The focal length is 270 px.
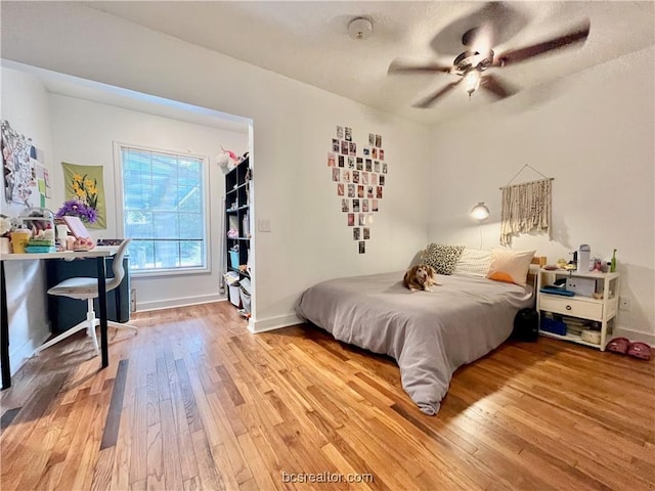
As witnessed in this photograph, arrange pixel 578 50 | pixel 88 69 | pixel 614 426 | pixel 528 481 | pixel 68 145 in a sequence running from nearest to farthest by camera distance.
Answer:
pixel 528 481
pixel 614 426
pixel 88 69
pixel 578 50
pixel 68 145

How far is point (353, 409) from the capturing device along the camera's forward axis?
5.01ft

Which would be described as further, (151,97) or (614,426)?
(151,97)

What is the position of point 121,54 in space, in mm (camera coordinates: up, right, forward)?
(1396, -1508, 1992)

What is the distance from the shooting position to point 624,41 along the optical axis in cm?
218

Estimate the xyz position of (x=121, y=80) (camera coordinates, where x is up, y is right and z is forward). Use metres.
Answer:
(1.21, -1.52, 2.00)

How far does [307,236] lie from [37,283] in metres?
2.45

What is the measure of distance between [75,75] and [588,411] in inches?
150

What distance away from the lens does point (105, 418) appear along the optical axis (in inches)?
56.4

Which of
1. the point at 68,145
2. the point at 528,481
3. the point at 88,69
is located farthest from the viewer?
the point at 68,145

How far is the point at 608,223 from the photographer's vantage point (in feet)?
8.23

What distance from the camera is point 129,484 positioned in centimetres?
106

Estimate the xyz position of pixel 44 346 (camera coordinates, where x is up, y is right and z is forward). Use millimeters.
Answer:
(-781, -2193, 2111)

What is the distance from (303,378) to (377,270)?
1984 mm

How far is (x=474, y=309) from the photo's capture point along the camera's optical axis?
207cm

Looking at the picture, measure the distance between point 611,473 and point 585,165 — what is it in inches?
103

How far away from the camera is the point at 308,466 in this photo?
45.4 inches

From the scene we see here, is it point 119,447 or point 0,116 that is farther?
point 0,116

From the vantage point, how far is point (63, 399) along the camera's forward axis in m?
1.59

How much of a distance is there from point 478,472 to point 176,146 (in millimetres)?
4341

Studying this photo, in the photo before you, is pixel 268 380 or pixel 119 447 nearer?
pixel 119 447

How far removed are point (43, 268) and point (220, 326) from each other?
5.57 ft

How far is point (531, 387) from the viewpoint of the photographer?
5.74 feet
